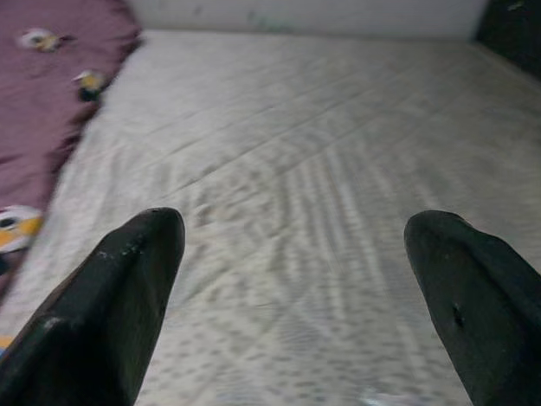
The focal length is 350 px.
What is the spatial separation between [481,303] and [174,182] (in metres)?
0.589

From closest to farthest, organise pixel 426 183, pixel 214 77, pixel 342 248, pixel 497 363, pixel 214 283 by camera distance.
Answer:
pixel 497 363, pixel 214 283, pixel 342 248, pixel 426 183, pixel 214 77

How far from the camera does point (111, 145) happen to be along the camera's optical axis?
0.693m

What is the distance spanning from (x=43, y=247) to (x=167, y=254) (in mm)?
503

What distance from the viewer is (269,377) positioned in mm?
373

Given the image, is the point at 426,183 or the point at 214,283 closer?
the point at 214,283

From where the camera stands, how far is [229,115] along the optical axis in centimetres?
79.9

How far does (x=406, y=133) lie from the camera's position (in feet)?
2.578

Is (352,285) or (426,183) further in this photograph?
(426,183)

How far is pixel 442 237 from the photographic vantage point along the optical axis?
0.262 ft

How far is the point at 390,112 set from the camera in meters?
0.861

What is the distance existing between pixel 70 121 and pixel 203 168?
30.3 cm

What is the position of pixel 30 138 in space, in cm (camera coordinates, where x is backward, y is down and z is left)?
(-65.2, -12.1, 44.5)

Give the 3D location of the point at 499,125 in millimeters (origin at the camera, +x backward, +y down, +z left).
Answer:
(-847, -190, -558)

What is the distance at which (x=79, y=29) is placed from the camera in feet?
3.316

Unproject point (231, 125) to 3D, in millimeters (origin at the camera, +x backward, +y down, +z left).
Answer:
(-767, -167, 85)

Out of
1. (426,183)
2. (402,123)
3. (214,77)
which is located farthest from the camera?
(214,77)

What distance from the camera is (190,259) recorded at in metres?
0.489

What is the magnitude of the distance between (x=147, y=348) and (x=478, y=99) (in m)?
1.104

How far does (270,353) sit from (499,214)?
1.535 ft

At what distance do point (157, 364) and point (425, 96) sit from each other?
90.8 centimetres

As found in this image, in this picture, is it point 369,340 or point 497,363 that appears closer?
point 497,363

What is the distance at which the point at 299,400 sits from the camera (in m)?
0.357
